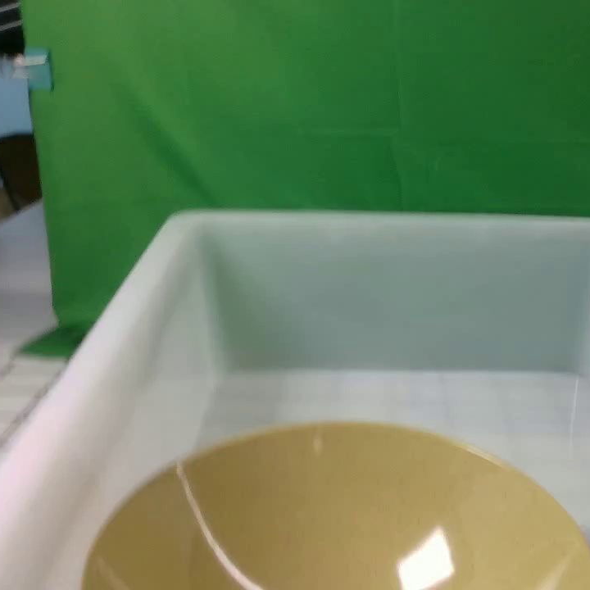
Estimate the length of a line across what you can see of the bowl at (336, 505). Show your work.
Actual span ≈ 21.5 cm
Edge pixels: (120, 506), (560, 506)
Apparent span = 560 - 120 = 440 px
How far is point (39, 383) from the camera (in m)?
0.65
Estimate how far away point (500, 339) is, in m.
0.69
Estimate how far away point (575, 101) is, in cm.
65.1
